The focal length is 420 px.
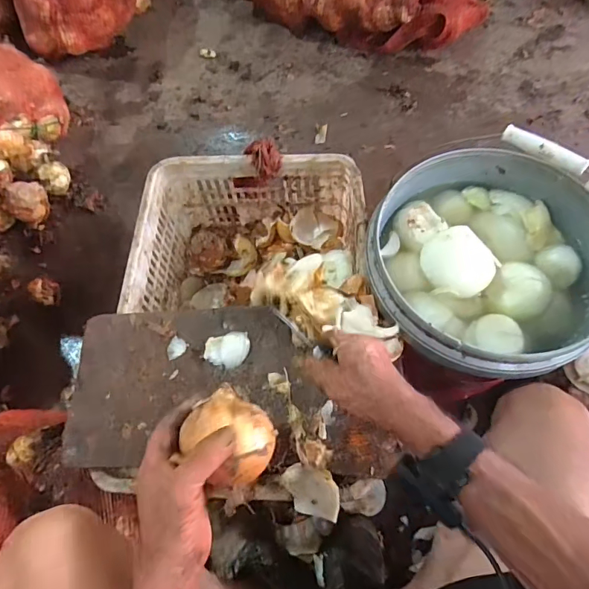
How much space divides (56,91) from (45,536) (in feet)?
3.415

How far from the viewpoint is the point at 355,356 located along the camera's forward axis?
1.368 feet

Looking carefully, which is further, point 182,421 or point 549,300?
point 549,300

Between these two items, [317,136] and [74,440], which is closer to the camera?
[74,440]

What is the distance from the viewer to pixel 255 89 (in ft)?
3.750

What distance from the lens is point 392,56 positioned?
1145 mm

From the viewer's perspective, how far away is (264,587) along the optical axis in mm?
600

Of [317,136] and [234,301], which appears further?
[317,136]

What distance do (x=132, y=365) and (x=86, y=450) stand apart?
4.35 inches

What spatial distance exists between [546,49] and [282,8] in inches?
27.33

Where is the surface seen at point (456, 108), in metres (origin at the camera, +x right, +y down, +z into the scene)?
(0.405, -0.467, 1.063)

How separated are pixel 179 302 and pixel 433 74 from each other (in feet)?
2.965

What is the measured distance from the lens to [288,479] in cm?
47.6

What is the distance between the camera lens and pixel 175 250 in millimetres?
784

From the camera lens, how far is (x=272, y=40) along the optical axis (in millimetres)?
1216

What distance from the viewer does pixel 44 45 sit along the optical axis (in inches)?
44.89

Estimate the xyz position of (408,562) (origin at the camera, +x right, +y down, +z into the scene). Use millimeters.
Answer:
(181, 427, 671)

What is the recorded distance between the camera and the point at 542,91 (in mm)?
1101

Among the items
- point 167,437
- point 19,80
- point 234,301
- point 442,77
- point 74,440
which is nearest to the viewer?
point 167,437

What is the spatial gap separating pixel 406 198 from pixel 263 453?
0.396 m

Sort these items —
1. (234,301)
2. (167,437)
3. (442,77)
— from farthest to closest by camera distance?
1. (442,77)
2. (234,301)
3. (167,437)

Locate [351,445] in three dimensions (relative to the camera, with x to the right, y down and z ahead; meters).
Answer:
(0.066, 0.177, 0.492)

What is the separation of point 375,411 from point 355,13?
3.566ft
